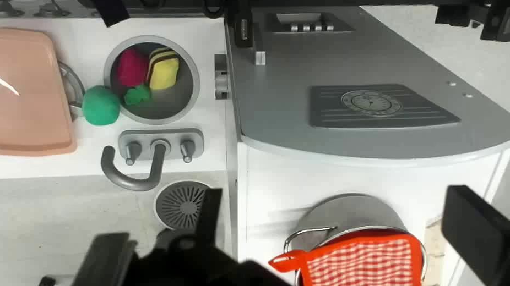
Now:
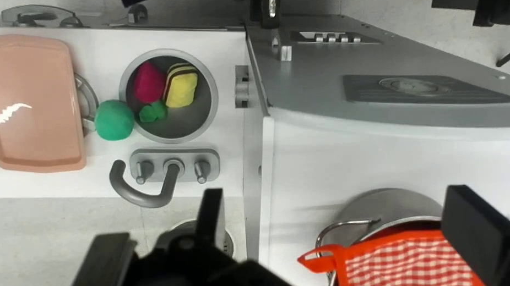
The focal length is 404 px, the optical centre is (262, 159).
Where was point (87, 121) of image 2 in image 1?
[75, 108]
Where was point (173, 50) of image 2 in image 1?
[154, 37]
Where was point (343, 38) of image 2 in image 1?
[317, 26]
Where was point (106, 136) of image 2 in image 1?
[94, 122]
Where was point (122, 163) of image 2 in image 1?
[111, 148]
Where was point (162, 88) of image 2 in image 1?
[145, 72]
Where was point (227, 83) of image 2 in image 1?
[207, 68]
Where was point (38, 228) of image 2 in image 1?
[32, 194]
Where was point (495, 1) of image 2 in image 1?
[453, 6]
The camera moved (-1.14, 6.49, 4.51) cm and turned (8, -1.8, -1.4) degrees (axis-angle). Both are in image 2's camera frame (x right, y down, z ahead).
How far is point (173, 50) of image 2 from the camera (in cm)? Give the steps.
Match in image 1: (154, 37)
Lens distortion: small
Without the rotation = (154, 37) rotated by (-8, 1.8, 1.4) degrees = (173, 95)
Disparity in y = 95 − 50 = 45 px
Pixels from centre = 95 − 159 = -64 px
Depth = (focal length × move down − pixels from centre × move ahead) / disparity = (404 × 6.49 − (-64) × 4.51) / 45 = (2621.96 − (-288.64)) / 45 = 2910.6 / 45 = 64.7 cm
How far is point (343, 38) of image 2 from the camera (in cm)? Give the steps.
Match in image 1: (317, 26)
Lens distortion: small
Without the rotation = (317, 26) rotated by (-8, 1.8, 1.4) degrees = (330, 87)
Disparity in y = 87 − 38 = 49 px
Pixels from centre = 87 − 159 = -72 px
Depth = (focal length × move down − pixels from centre × move ahead) / disparity = (404 × 6.49 − (-72) × 4.51) / 49 = (2621.96 − (-324.72)) / 49 = 2946.68 / 49 = 60.1 cm
